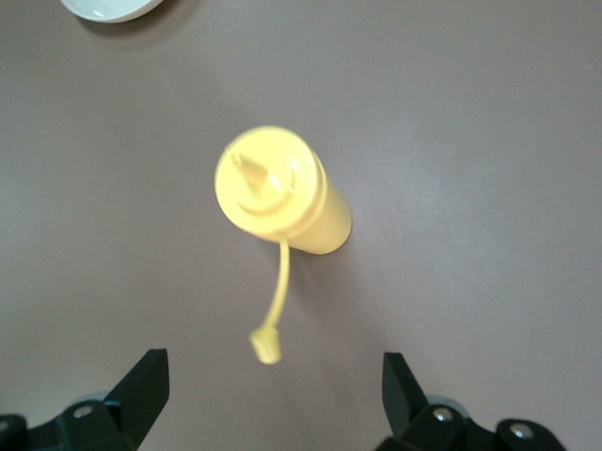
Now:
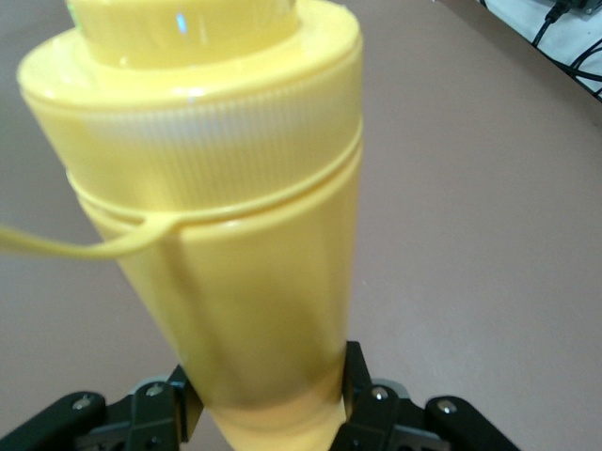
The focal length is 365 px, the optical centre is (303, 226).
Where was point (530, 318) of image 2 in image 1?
out of view
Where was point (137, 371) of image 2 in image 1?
[138, 105]
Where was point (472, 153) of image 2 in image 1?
out of view
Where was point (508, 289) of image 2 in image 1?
out of view
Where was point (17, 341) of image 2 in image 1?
[29, 121]
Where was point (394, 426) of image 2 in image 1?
on the gripper
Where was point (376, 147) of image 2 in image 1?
out of view
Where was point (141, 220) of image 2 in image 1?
moved
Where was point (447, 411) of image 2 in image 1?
on the gripper
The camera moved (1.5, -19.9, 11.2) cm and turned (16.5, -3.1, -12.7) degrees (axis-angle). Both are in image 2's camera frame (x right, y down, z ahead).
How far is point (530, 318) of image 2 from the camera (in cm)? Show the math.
Match in image 1: out of view, so can't triangulate
Estimated depth ≈ 30.4 cm
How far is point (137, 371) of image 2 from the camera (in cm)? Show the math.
Match in image 1: (138, 105)
Lens distortion: small
Without the rotation = (138, 105) rotated by (-16.5, 3.1, 12.7) degrees = (187, 187)
Disparity in y = 187 - 371 = -184 px
Pixels from centre = 187 - 226 = -39 px
Depth = (focal length * move down - pixels from centre * move ahead) / disparity = (365 * (-19.9) - (-39) * 11.2) / (-184) = (-7263.5 - (-436.8)) / (-184) = -6826.7 / (-184) = 37.1 cm
